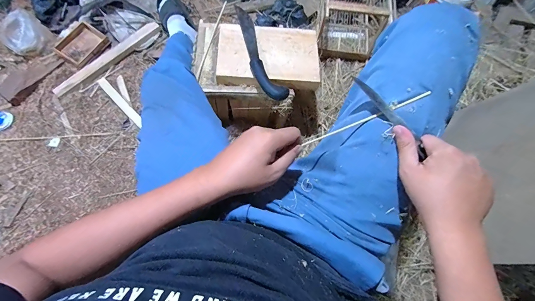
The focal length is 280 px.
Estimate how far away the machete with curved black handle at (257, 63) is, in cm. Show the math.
Endpoints: (235, 6), (285, 99)
Real span ≈ 29.9 cm
Span in the image = √((285 − 235)² + (99 − 6)²) = 106 px
Depth = focal length × real span ÷ span in the image = 280 × 29.9 ÷ 106 = 79.0 cm
